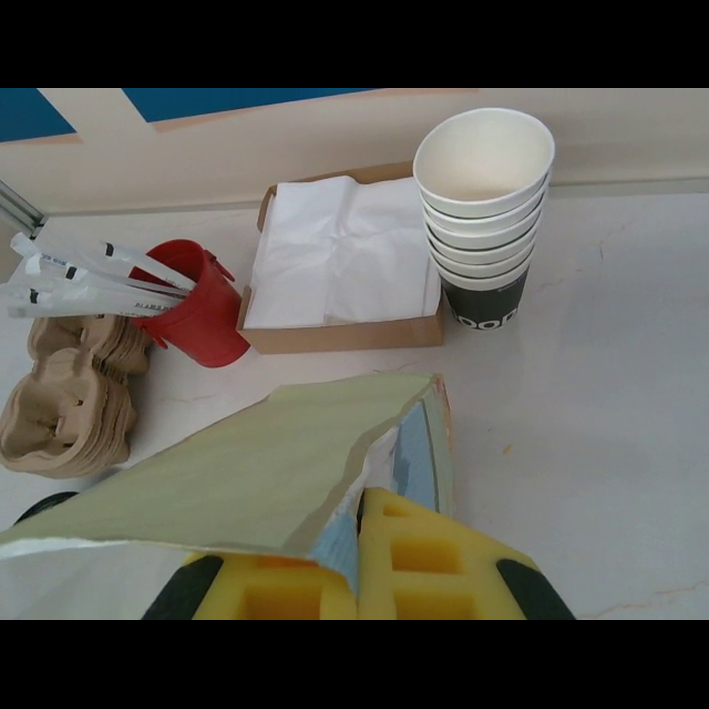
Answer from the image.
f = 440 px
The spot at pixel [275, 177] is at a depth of fifty-nine centimetres.
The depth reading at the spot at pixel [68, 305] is thirty-four centimetres.
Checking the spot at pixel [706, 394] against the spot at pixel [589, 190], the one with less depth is the spot at pixel [706, 394].
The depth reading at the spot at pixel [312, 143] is fifty-three centimetres.
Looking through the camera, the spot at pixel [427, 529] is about seven centimetres away.
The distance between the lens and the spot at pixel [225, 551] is six centimetres.
